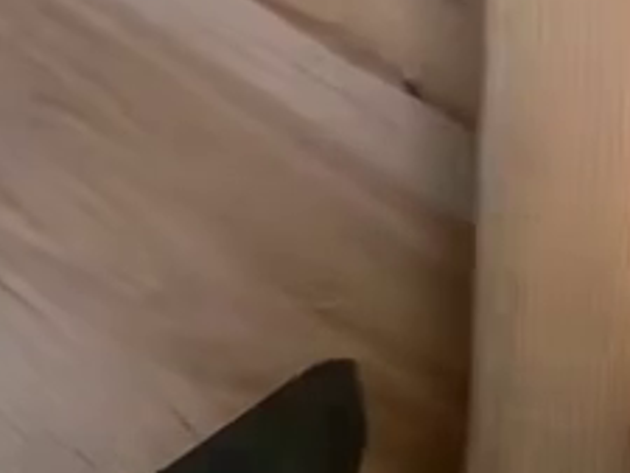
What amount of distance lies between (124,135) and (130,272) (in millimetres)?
17

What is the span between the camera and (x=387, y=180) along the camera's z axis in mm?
113

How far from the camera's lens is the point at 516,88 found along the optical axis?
0.368ft

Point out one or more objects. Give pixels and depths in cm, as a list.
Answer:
- pale wooden fork (569, 152): 11.1 cm

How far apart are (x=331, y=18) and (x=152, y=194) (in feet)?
0.103

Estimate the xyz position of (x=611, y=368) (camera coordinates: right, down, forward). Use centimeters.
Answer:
(3.7, 1.6, 10.8)

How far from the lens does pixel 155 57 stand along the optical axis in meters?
0.117

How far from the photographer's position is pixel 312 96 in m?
0.115

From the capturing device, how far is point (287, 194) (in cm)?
11.4

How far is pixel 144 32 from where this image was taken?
0.384 ft

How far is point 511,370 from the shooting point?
0.110 m

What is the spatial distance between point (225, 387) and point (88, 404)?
17 mm

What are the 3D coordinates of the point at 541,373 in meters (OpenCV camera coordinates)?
(0.028, 0.017, 0.109)

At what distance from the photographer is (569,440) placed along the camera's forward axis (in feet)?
0.356
